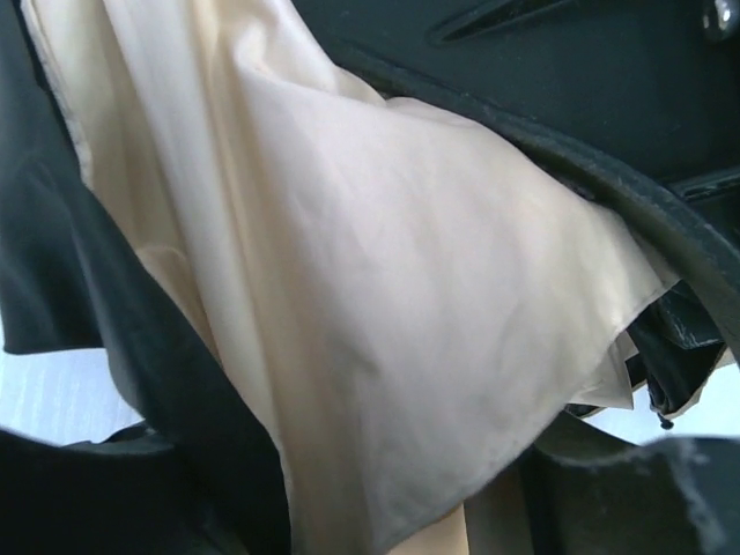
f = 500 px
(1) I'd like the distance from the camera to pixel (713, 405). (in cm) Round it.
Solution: 21cm, roughly.
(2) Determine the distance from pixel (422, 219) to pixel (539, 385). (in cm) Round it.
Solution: Somewhere around 3cm.
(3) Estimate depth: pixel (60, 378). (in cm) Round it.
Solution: Pixel (60, 378) sits about 14cm away.
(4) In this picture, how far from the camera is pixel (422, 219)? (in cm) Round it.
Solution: 8cm or so.
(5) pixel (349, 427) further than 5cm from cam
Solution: Yes.
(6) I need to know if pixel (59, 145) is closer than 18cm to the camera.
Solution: Yes.
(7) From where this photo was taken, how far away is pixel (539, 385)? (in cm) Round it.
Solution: 8cm, roughly.
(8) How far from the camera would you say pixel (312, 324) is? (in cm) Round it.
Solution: Pixel (312, 324) sits about 8cm away.
